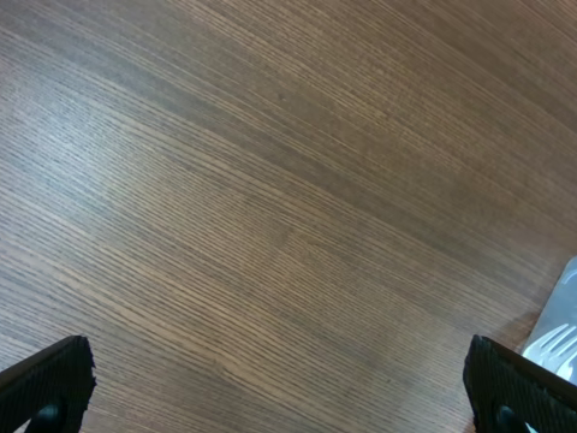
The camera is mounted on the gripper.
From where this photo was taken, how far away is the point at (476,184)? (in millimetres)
approx. 286 mm

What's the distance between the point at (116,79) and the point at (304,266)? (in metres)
approx. 0.161 m

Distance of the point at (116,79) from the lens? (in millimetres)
approx. 229 mm

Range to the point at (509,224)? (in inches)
approx. 11.5 in

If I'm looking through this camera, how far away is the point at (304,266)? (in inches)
approx. 9.9 in

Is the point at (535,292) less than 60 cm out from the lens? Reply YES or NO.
YES

